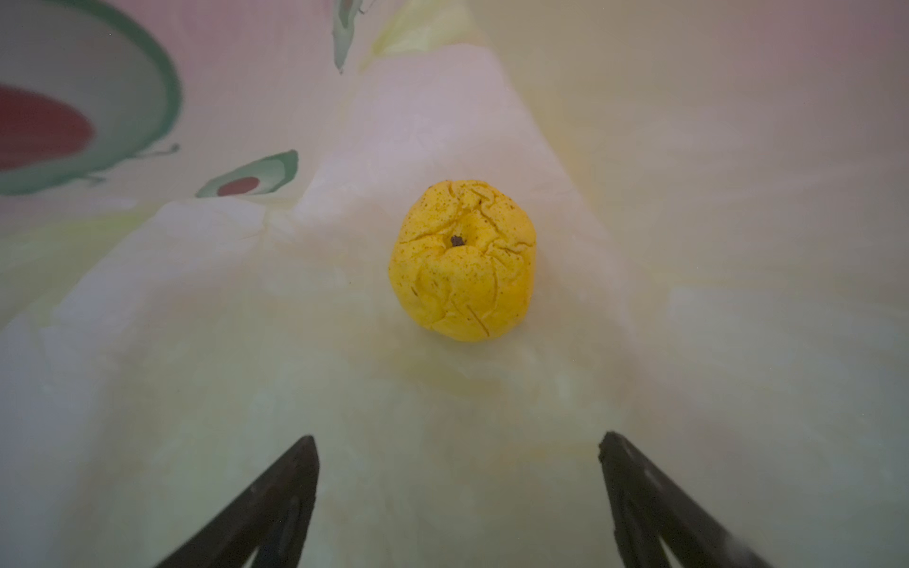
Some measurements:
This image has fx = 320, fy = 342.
Q1. What is the projected distance from the fingertips to the yellow fruit located at (462,261) along the approach direction (metres)? Number only.
A1. 0.058

Q2. How far is the yellow fruit located at (462,261) from the tool's pointing line, up or down, in the wrist camera image (metres)?
A2. up 0.034

